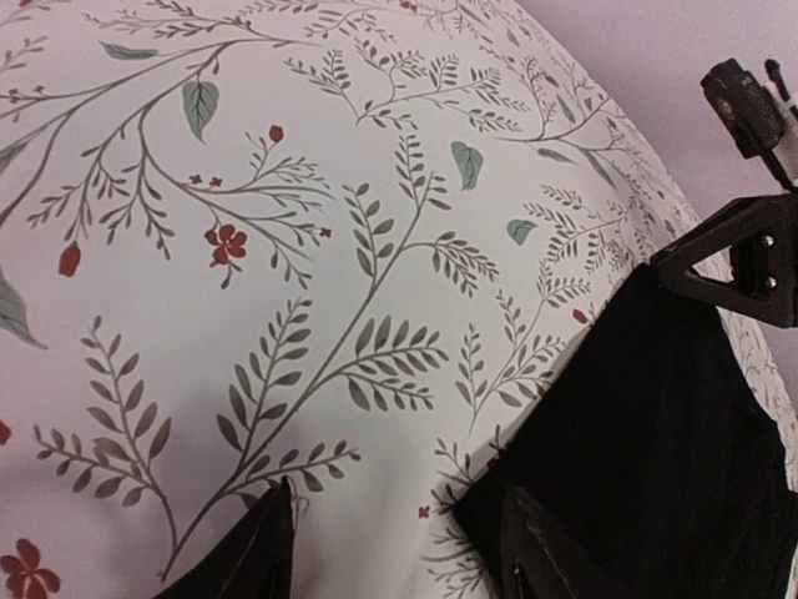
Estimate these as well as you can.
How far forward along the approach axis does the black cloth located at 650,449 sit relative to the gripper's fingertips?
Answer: 1.9 in.
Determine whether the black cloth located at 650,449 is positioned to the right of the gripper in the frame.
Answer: Yes.
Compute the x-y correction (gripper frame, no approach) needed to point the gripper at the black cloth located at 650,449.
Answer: Right 4.3 in, then down 1.6 in.
